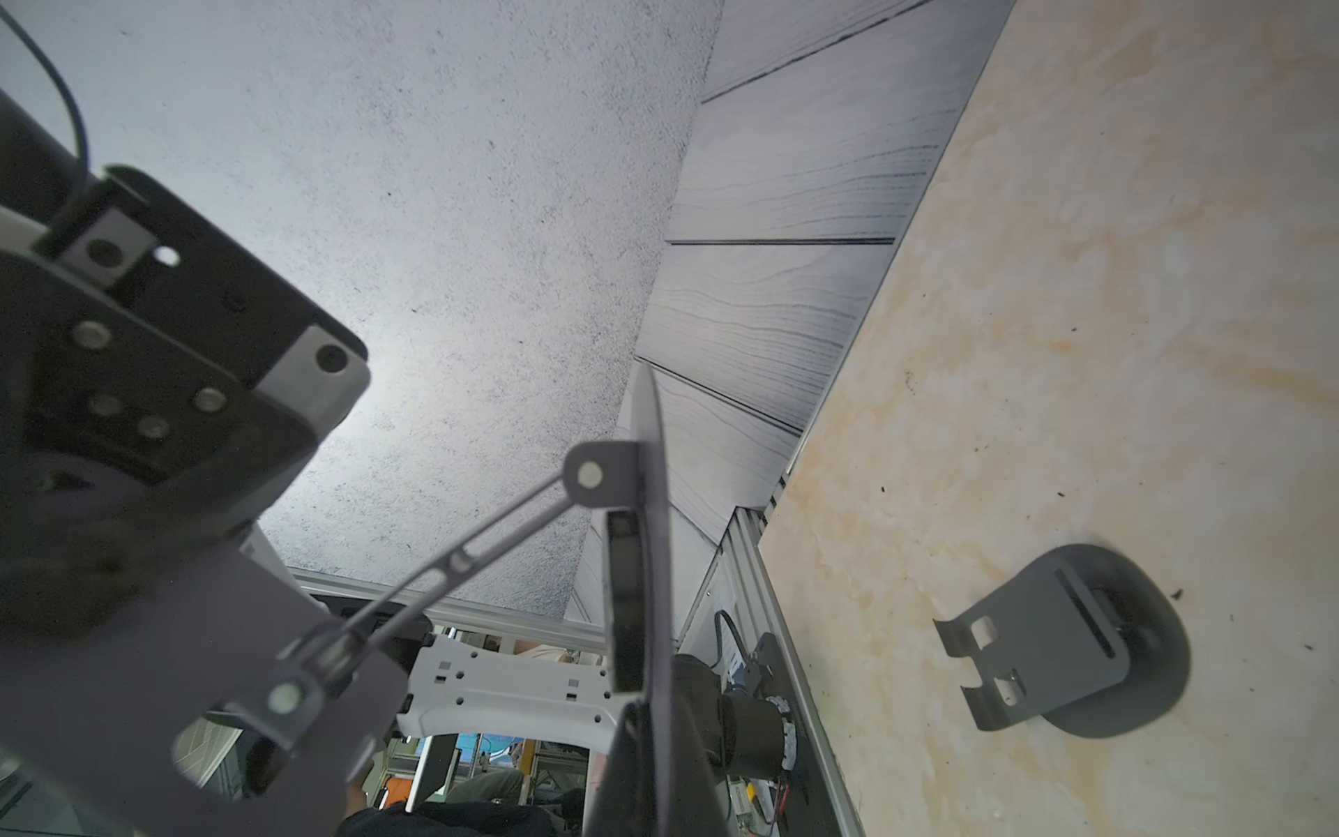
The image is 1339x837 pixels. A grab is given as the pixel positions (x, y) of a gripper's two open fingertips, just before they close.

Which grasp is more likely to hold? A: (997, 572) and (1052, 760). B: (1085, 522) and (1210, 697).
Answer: A

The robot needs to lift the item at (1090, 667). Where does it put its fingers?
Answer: [[1003, 578], [1089, 739]]

